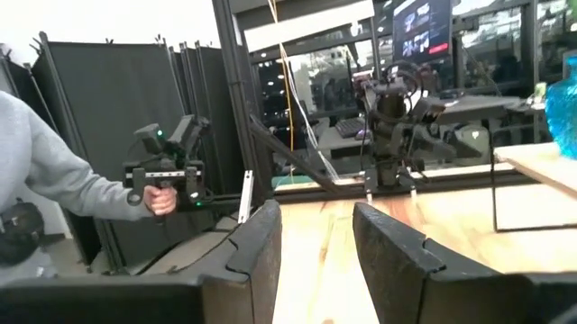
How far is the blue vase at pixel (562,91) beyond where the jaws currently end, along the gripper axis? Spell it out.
eleven inches
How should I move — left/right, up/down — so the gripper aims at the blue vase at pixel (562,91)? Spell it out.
right: thirteen inches / up: zero inches
